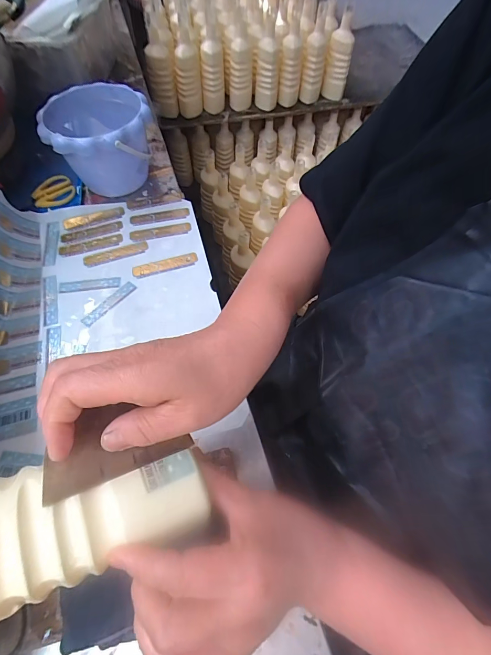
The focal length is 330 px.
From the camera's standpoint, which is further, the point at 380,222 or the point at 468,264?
the point at 380,222

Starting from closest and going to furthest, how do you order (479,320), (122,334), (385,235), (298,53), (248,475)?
(479,320) < (385,235) < (248,475) < (122,334) < (298,53)

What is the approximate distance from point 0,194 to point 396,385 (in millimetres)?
542

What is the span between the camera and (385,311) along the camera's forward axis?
0.225 meters

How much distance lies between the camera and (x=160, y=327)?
43.0 cm

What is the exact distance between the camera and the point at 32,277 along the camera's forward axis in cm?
47.0

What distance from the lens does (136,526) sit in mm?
203

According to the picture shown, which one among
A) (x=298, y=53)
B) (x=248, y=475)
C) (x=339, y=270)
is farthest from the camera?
(x=298, y=53)

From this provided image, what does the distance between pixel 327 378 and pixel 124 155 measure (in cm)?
42.3

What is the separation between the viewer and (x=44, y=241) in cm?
50.3

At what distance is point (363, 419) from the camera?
0.244 meters

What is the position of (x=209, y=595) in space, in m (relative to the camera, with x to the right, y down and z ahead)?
(-0.020, 0.148, 0.185)

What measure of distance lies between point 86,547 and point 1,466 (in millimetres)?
226

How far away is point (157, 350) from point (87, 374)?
0.041 meters

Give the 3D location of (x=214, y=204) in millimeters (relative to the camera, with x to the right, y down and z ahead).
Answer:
(-99, -393, 1075)

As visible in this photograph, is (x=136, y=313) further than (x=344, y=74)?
No

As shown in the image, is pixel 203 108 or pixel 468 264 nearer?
pixel 468 264

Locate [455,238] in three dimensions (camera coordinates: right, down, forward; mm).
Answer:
(119, -50, 190)

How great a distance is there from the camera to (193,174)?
53.19 inches

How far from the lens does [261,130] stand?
1.273 meters

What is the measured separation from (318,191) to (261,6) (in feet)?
4.023

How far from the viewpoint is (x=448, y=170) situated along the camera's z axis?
0.605 feet

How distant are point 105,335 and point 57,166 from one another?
15.13 inches
